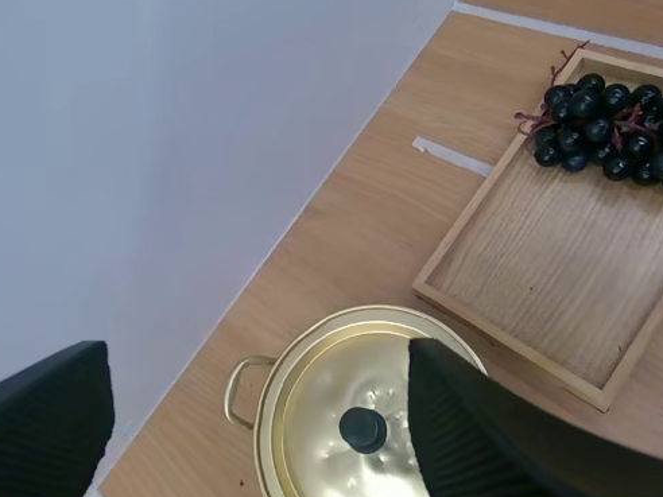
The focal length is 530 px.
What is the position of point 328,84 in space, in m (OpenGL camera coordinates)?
(-0.003, 0.147, -0.464)

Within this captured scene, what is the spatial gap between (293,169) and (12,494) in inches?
16.54

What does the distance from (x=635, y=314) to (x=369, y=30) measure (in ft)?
1.05

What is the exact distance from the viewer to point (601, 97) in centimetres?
38.7

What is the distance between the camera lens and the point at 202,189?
0.41m

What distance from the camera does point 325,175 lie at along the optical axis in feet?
1.73

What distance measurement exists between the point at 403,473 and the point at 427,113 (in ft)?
1.10

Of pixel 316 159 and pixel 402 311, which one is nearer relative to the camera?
pixel 402 311

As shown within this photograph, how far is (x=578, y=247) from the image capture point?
40.9 centimetres

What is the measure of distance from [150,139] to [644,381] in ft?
1.24

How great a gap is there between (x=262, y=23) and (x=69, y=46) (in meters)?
0.14

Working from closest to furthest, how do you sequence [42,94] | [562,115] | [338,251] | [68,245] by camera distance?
[42,94] → [68,245] → [562,115] → [338,251]

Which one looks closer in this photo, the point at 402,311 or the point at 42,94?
the point at 42,94

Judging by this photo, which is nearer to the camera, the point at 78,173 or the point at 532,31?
the point at 78,173

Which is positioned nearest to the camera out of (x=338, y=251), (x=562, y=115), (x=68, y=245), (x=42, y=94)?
(x=42, y=94)

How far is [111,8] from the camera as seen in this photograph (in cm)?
28.5

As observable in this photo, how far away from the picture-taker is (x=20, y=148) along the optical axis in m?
0.28

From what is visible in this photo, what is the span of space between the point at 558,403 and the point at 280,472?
0.20m

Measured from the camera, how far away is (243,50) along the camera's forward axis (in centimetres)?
37.4

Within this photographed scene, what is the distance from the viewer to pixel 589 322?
1.266 feet

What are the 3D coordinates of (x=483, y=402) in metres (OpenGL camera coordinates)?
(0.023, -0.024, -0.082)

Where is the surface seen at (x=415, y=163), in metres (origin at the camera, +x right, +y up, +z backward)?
(0.080, 0.081, -0.499)

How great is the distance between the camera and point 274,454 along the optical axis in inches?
14.38
